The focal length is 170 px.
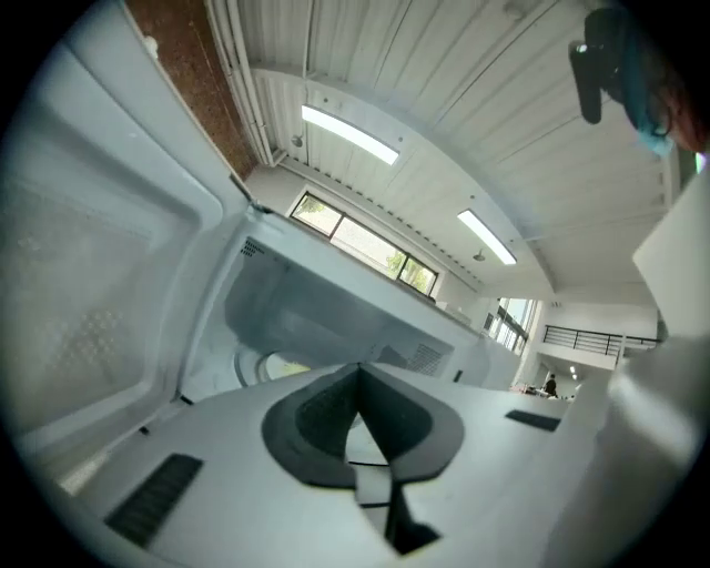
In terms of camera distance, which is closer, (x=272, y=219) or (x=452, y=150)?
(x=272, y=219)

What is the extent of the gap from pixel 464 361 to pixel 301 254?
224mm

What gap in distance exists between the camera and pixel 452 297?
3.352 metres

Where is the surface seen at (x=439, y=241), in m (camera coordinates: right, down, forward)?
(1.618, -0.798, 2.964)

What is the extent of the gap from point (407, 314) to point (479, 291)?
4465 mm

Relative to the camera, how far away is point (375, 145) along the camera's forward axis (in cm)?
134.6

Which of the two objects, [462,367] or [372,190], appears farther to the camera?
[372,190]

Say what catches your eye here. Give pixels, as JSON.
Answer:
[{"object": "plate", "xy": [267, 367]}]

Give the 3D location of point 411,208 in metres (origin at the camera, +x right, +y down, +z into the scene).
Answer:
(0.909, -1.228, 2.534)

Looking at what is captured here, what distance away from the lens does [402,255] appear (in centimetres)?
332.9

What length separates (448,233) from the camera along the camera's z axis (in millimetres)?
2623

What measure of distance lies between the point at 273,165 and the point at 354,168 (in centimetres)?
146.8

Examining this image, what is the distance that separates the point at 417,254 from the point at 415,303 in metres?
3.400

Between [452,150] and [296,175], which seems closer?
[452,150]

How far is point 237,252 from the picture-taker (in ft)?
0.420

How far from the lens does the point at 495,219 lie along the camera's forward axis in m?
1.761

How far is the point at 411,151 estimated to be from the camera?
1.555 m

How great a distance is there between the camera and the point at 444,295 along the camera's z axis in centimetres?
330.9
